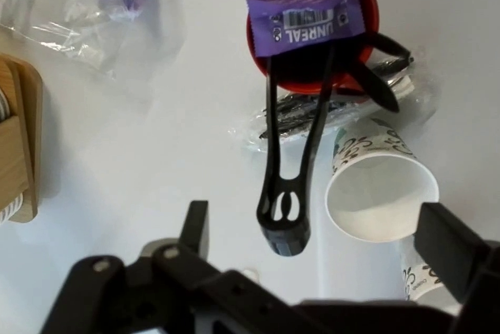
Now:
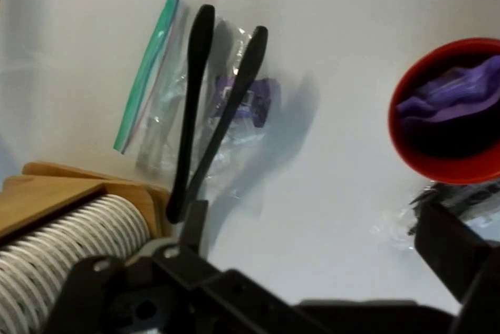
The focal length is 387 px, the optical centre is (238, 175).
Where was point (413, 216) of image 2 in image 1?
[264, 122]
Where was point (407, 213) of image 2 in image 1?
[259, 119]
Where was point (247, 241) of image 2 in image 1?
[115, 128]
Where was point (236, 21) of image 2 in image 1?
out of view
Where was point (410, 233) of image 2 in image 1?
[260, 137]
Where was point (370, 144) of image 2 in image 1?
[238, 50]
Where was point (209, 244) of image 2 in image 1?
[76, 127]
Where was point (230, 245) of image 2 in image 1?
[99, 130]
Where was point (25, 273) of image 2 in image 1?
out of view
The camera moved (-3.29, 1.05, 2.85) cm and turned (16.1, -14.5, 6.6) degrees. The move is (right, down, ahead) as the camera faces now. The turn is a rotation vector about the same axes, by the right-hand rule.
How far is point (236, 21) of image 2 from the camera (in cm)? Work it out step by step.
Same point in image 1: out of view, so can't triangulate
Estimated depth ≈ 37.0 cm
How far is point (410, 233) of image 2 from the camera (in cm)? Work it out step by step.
Same point in image 1: (260, 137)
Lens distortion: small
With the camera's turn undone = (260, 137) rotated by (-16.1, 14.5, -6.6) degrees = (365, 239)
Parallax in x = 365 - 410 = -45 px
Pixels from centre = 365 - 238 = 127 px
Depth = (focal length · move right - pixels from centre · move ahead) / parallax = (387 · (-3.29) - 127 · 2.85) / (-45) = (-1273.23 - 361.95) / (-45) = -1635.18 / (-45) = 36.3 cm
